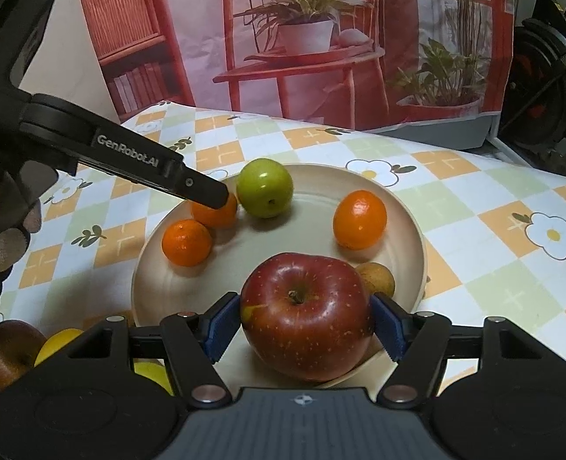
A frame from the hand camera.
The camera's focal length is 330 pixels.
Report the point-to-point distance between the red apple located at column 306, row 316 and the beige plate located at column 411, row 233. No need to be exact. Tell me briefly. I get 0.12 metres.
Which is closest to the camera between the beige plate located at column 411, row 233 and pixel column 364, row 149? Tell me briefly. The beige plate located at column 411, row 233, by the look of it.
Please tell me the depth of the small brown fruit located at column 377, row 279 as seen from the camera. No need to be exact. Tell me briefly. Depth: 0.18 metres.
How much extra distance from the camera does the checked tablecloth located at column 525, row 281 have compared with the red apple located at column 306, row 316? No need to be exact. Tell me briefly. 0.06 metres.
